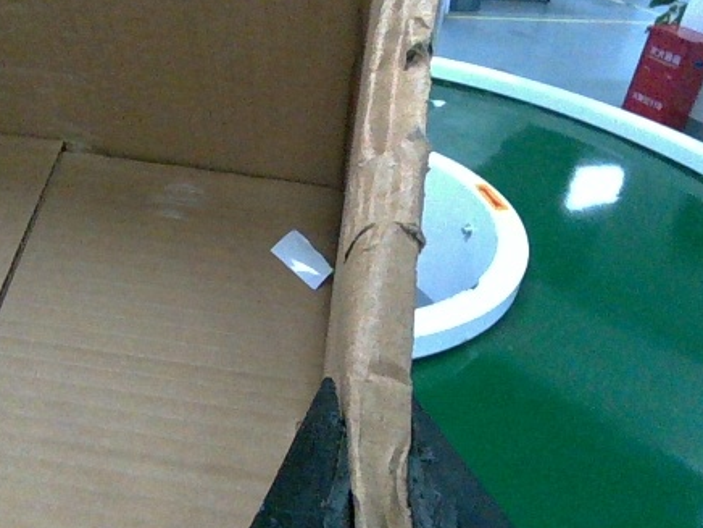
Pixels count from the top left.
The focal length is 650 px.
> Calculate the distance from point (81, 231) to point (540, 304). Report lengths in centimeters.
61.5 centimeters or so.
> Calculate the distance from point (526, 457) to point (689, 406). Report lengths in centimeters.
20.9 centimeters or so.
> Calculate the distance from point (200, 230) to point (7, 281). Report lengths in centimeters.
9.1 centimeters or so.
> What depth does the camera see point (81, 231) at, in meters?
The camera is 0.303 meters from point (81, 231).
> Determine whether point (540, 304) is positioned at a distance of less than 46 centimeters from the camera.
nope
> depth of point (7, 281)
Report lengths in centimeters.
Roughly 28.5 centimeters.
